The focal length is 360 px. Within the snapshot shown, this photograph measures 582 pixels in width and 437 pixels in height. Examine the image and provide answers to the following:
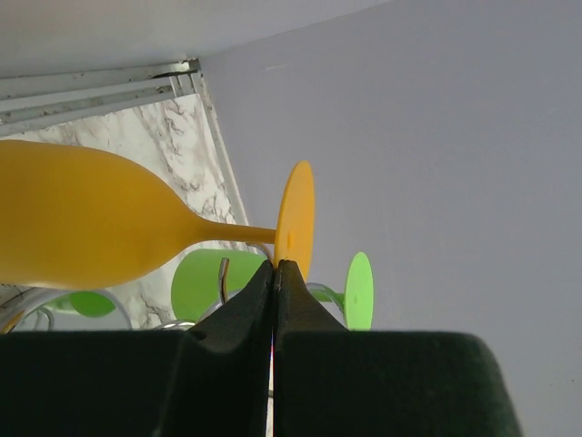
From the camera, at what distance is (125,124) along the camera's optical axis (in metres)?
0.398

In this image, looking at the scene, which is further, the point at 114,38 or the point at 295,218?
the point at 114,38

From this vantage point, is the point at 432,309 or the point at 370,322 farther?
the point at 432,309

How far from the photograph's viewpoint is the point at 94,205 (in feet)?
0.522

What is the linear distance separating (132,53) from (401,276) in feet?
1.571

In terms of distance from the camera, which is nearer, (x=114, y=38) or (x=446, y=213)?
(x=114, y=38)

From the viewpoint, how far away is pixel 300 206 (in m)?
0.168

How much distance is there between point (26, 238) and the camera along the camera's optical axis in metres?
0.149

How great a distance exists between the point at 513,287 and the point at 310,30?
45.9 cm

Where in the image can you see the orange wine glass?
[90, 228]

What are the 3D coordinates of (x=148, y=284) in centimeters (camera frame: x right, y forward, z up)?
(-17.3, 42.1, -7.2)

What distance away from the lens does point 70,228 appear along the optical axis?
15.4cm

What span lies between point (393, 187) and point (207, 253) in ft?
0.972

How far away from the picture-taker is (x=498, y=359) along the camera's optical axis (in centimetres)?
57.2

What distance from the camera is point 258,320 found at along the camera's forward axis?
0.278 feet

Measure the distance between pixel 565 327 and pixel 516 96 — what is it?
1.115 ft

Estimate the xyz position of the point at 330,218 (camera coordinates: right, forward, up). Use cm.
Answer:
(5.9, 58.1, 0.7)

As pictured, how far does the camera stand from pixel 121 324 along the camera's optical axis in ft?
1.186
